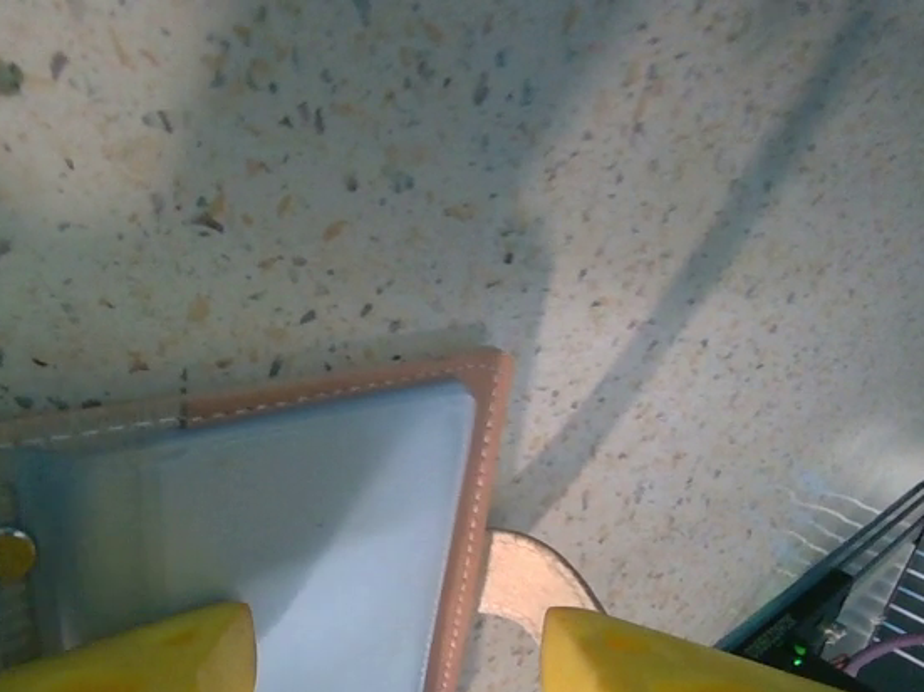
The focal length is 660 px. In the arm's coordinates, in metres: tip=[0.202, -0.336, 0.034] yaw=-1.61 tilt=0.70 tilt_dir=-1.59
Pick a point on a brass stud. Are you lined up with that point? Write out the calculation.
Brass stud: pixel (5, 552)
Where the gripper would land if lowered straight down: (342, 590)
Offset right in the picture ≈ -0.041 m
Offset up in the picture ≈ 0.025 m
Picture right, in the arm's axes = (cos(yaw), sin(yaw)) = (cos(-1.61), sin(-1.61)) = (-0.039, -0.999)
Picture up, in the arm's axes = (-sin(yaw), cos(yaw)) = (0.999, -0.039)
Move = offset right × picture right + offset up × picture up = -0.041 × (-0.039, -0.999) + 0.025 × (0.999, -0.039) = (0.027, 0.040) m
Target = tip + move = (0.202, -0.336) + (0.027, 0.040) = (0.229, -0.296) m
Length of the move = √(0.027² + 0.040²) = 0.048 m
Lined up (within 0.02 m)? 0.048 ≥ 0.02, so no
